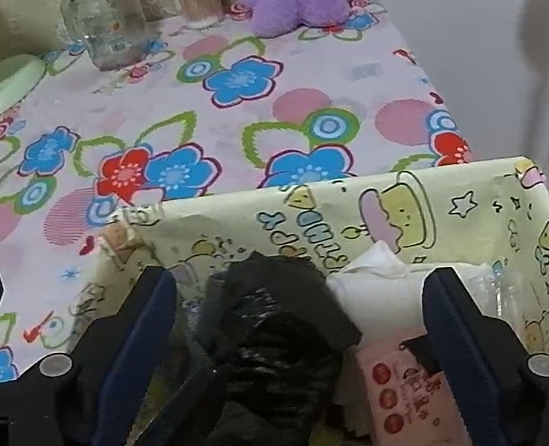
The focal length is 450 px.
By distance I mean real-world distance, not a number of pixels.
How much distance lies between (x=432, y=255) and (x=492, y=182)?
4.7 centimetres

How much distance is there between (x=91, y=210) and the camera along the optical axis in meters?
0.356

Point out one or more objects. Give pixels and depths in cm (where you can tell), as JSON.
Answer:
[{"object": "glass jar", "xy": [100, 17]}, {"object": "cartoon-print basket", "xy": [449, 200], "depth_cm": 18.6}, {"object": "black crumpled bag", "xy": [273, 354], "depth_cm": 15.6}, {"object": "floral tablecloth", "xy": [229, 97], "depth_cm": 42.5}]

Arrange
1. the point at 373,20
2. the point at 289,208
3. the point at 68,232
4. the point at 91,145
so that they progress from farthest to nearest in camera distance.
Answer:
the point at 373,20
the point at 91,145
the point at 68,232
the point at 289,208

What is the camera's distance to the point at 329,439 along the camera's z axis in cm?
16.8

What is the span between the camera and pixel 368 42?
449 mm

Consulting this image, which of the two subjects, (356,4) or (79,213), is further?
(356,4)

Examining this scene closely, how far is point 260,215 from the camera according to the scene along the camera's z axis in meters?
0.194

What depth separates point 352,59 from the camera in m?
0.430

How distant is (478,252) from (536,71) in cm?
69.7

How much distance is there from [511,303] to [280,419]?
0.379ft

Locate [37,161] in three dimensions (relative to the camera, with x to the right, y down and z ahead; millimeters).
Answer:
(-246, -56, 420)

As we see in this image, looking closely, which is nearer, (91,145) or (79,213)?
(79,213)

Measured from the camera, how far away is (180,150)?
0.384 m

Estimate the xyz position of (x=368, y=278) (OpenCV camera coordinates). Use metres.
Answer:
(0.037, 0.022, 0.176)

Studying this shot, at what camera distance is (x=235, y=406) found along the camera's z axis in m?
0.150

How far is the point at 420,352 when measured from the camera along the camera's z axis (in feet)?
0.555

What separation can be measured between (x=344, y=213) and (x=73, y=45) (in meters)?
0.611
